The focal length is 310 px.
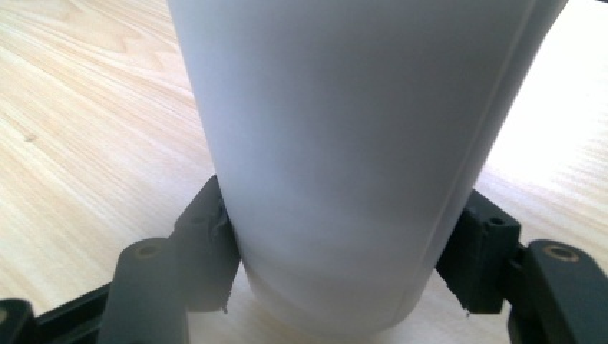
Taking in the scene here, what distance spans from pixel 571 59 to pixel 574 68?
0.048 ft

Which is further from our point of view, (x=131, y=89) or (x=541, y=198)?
(x=131, y=89)

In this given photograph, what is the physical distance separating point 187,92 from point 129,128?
1.72 inches

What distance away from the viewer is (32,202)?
14.9 centimetres

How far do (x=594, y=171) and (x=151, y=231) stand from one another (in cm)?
23.5

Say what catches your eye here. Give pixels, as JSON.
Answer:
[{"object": "white paper cup", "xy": [344, 156]}]

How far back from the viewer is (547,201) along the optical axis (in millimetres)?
158

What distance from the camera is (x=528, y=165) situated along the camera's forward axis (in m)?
0.173

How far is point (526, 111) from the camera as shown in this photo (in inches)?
8.12

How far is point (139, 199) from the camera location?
15.1 centimetres

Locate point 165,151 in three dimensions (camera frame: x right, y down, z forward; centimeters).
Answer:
(-7.6, -1.1, 17.2)

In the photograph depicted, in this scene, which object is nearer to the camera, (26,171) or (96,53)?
(26,171)

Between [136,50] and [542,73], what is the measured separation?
1.022ft

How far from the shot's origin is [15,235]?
13.8 centimetres

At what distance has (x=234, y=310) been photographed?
4.91 inches

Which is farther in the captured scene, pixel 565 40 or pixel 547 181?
pixel 565 40

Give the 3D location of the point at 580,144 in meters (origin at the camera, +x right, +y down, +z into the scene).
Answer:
(0.166, -0.017, 0.186)

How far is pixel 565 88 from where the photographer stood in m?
0.225
